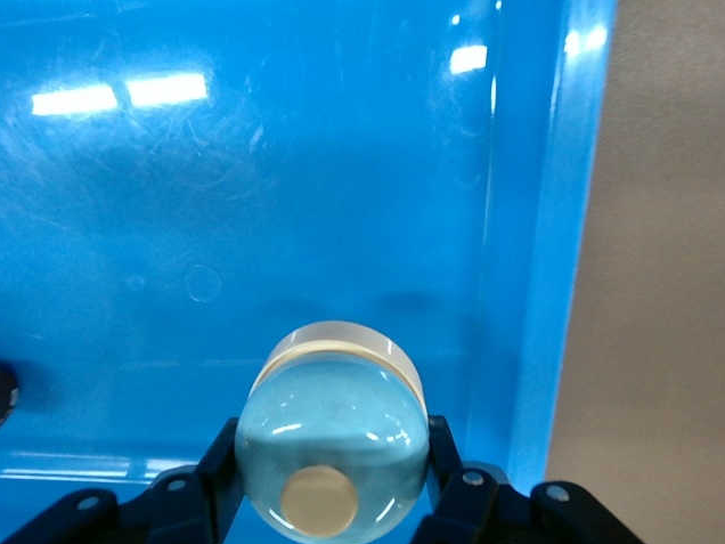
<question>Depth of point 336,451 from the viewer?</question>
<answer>~11.3 cm</answer>
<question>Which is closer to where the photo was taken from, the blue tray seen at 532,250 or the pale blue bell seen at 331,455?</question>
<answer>the pale blue bell</answer>
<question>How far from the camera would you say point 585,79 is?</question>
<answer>~12.1 cm</answer>
